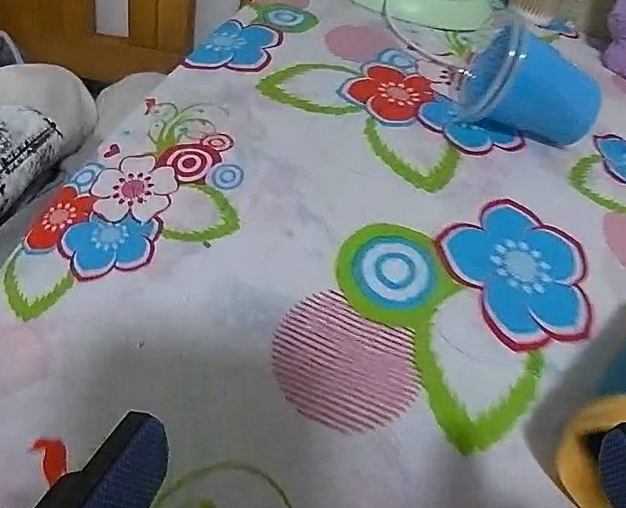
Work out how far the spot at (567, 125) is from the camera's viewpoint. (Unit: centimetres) Roughly 29.9 centimetres.
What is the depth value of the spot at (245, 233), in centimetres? Roughly 22.8 centimetres.
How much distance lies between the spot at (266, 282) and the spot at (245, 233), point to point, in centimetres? Roughly 2.8 centimetres.
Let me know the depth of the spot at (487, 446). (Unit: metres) Roughly 0.177 metres.
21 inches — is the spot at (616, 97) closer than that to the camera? Yep.
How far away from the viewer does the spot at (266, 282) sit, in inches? Roughly 8.4 inches.
